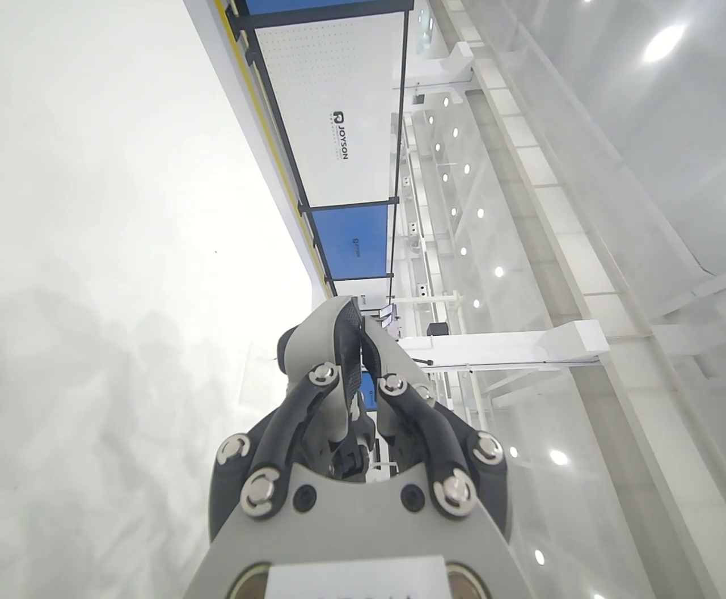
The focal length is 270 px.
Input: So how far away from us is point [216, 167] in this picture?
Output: Estimated at 31.6cm.
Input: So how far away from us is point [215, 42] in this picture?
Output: Estimated at 128.9cm.
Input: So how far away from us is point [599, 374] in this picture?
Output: Estimated at 274.2cm.
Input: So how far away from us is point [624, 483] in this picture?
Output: Estimated at 237.5cm.
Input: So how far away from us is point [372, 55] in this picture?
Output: Estimated at 160.8cm.
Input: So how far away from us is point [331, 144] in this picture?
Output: Estimated at 205.5cm.
